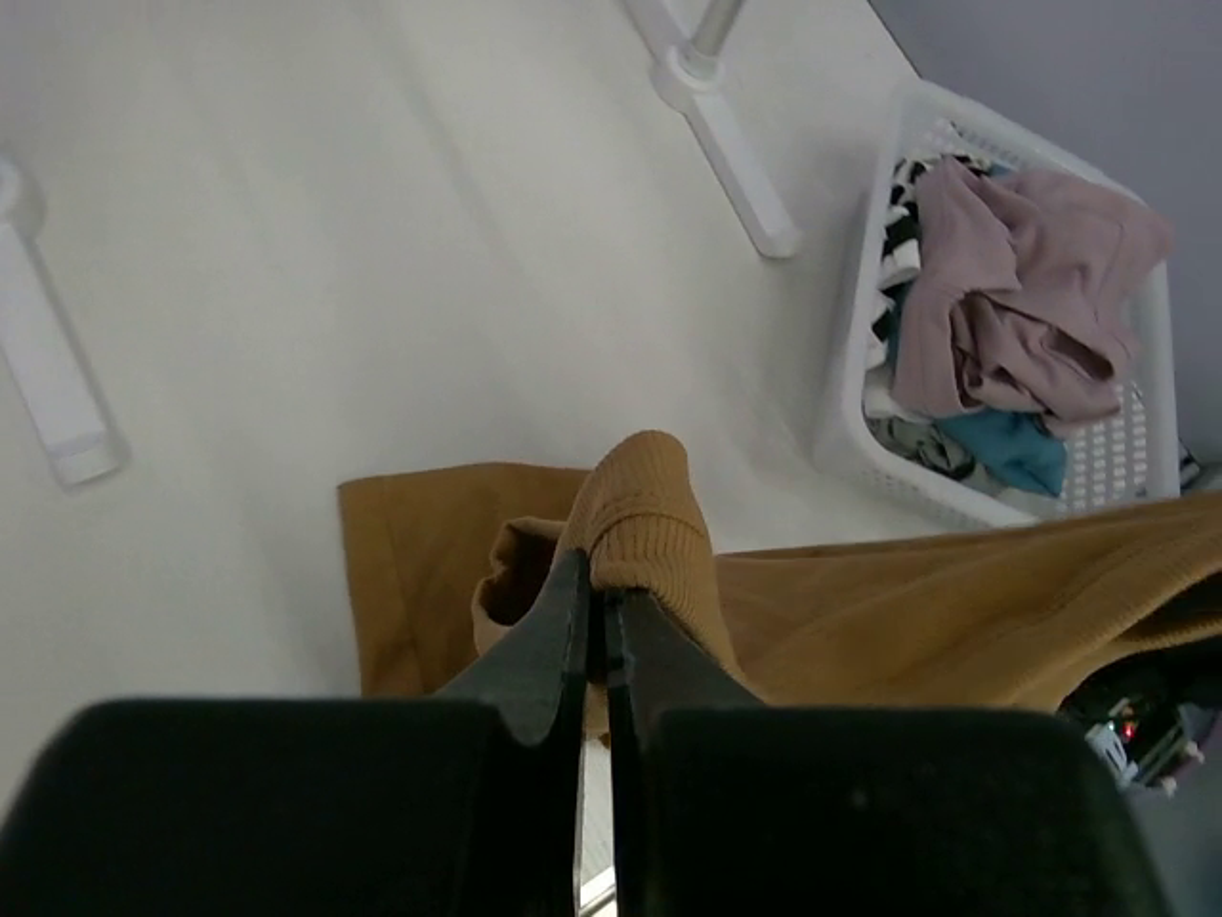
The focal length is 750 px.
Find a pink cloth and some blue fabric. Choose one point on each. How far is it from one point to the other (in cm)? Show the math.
Pink cloth: pixel (1033, 256), depth ≈ 48.9 cm
Blue fabric: pixel (1007, 440), depth ≈ 51.0 cm
Offset across the image ≈ 12.1 cm
Depth offset = 51.0 - 48.9 = 2.1 cm
Total distance = √(offset across the image² + depth offset²) = √(12.1² + 2.1²) = 12.3 cm
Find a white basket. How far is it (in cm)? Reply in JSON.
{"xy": [1127, 457], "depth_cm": 54.2}
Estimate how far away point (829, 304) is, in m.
0.611
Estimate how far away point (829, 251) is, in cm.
63.2
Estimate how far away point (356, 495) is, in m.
0.440
